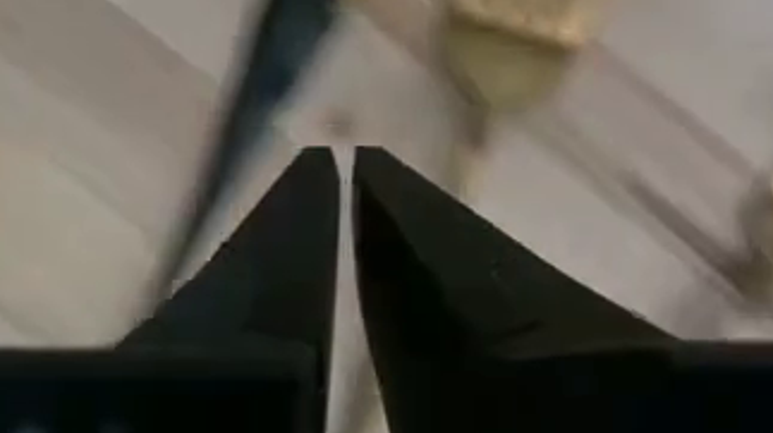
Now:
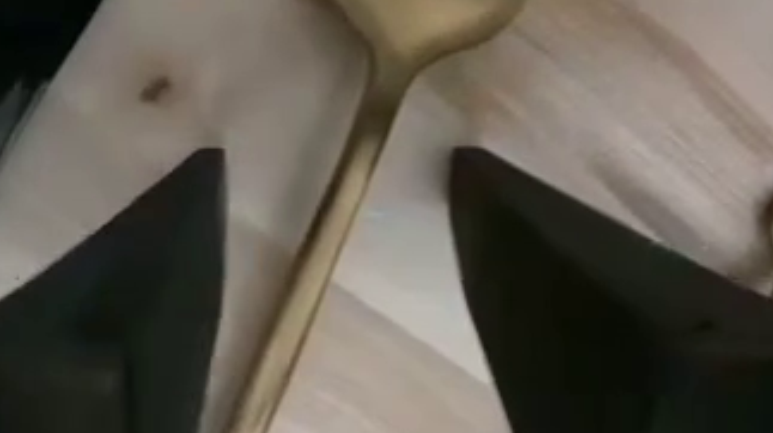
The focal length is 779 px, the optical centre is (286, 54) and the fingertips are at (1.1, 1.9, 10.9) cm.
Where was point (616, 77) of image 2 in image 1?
[634, 122]
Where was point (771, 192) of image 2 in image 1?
[745, 200]
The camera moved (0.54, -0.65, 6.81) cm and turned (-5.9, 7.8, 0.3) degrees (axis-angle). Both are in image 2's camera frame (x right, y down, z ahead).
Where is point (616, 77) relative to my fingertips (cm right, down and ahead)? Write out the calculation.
In image 1: (634, 122)
Lens distortion: small
Without the rotation = (634, 122) rotated by (5.9, -7.8, -0.3) degrees = (512, 39)
Shift in x = 512 - 616 = -104 px
Pixels from centre = 512 - 286 = 226 px
Depth = (focal length * move right - pixels from centre * move ahead) / shift = (779 * 0.54 - 226 * 6.81) / (-104) = (420.66 - 1539.06) / (-104) = -1118.4 / (-104) = 10.8 cm
Right of the camera = (x - centre x) * depth / focal length = (616 - 286) * 10.8 / 779 = 4.6 cm
Down from the camera = (y - centre y) * depth / focal length = (77 - 54) * 10.8 / 779 = 0.3 cm
Offset = (right, down, depth) - fingertips = (4.6, 0.3, 10.8) - (1.1, 1.9, 10.9) = (3.5, -1.6, -0.1) cm
Between the fingers? maybe
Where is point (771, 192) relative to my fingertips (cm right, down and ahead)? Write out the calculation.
In image 1: (745, 200)
Lens distortion: small
Without the rotation = (745, 200) rotated by (5.9, -7.8, -0.3) degrees = (608, 109)
Shift in x = 608 - 771 = -163 px
Pixels from centre = 608 - 286 = 322 px
Depth = (focal length * move right - pixels from centre * move ahead) / shift = (779 * 0.54 - 322 * 6.81) / (-163) = (420.66 - 2192.82) / (-163) = -1772.16 / (-163) = 10.9 cm
Right of the camera = (x - centre x) * depth / focal length = (771 - 286) * 10.9 / 779 = 6.8 cm
Down from the camera = (y - centre y) * depth / focal length = (192 - 54) * 10.9 / 779 = 1.9 cm
Offset = (right, down, depth) - fingertips = (6.8, 1.9, 10.9) - (1.1, 1.9, 10.9) = (5.7, 0.0, 0.0) cm
Between the fingers? no
